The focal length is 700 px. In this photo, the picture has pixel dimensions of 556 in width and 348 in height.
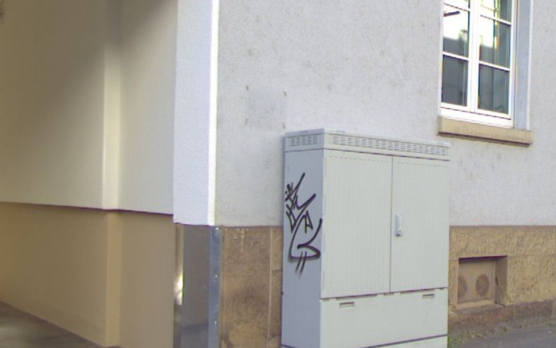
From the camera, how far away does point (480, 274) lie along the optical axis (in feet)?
23.8

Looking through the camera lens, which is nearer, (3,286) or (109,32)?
(109,32)

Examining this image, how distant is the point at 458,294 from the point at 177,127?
3164mm

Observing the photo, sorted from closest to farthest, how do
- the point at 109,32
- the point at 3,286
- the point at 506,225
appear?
1. the point at 109,32
2. the point at 506,225
3. the point at 3,286

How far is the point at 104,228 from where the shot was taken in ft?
21.9

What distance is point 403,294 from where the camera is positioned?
218 inches

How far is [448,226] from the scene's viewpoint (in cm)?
663

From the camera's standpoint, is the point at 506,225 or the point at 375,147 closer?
the point at 375,147

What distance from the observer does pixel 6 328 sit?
7.27 m

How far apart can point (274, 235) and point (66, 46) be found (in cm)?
316

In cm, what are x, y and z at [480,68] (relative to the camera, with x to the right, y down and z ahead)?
(214, -108, 725)

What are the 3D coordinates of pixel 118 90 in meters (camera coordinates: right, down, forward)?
(-1.39, -0.71, 6.59)

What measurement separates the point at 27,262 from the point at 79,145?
213 cm

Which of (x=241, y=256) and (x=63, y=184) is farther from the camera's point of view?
(x=63, y=184)

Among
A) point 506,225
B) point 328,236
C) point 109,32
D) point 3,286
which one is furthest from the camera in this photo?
point 3,286

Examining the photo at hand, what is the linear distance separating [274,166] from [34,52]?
3828mm

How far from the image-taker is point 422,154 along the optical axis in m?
5.67

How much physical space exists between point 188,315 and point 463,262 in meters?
3.09

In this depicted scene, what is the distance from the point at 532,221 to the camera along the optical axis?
24.5ft

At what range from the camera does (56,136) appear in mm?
7515

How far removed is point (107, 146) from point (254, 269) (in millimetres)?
1976

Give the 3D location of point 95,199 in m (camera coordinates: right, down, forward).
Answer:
(-1.61, 0.23, 6.64)

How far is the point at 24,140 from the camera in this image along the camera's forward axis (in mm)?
8383
